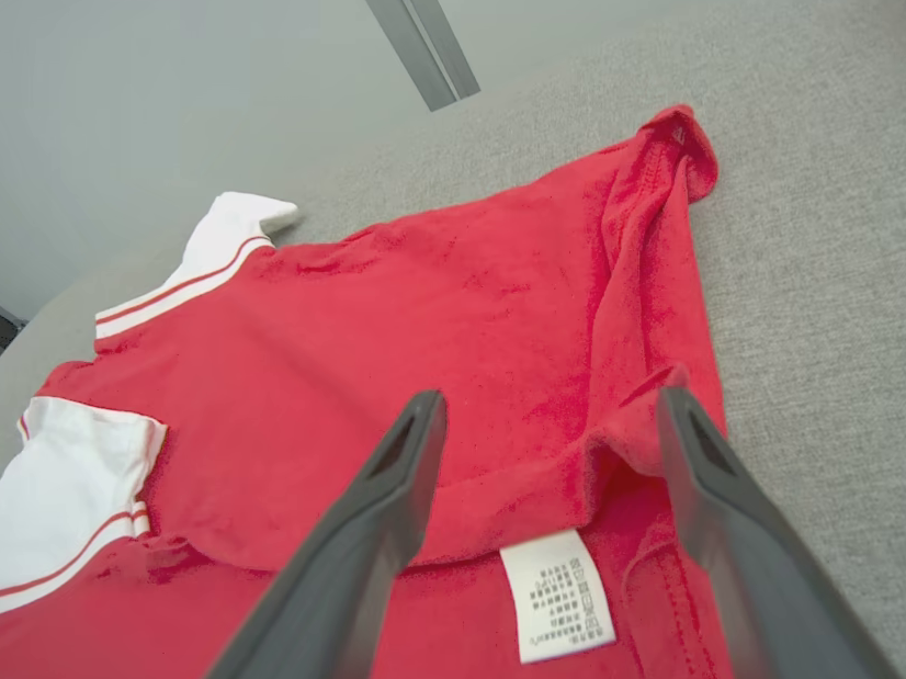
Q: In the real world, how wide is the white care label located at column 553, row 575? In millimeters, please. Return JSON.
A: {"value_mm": 26}
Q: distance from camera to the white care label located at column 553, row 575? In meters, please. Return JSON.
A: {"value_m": 0.149}
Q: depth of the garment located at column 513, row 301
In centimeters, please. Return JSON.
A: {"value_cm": 22.7}
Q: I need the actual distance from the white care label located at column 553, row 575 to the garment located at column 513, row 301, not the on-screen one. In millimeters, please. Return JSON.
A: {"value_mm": 115}
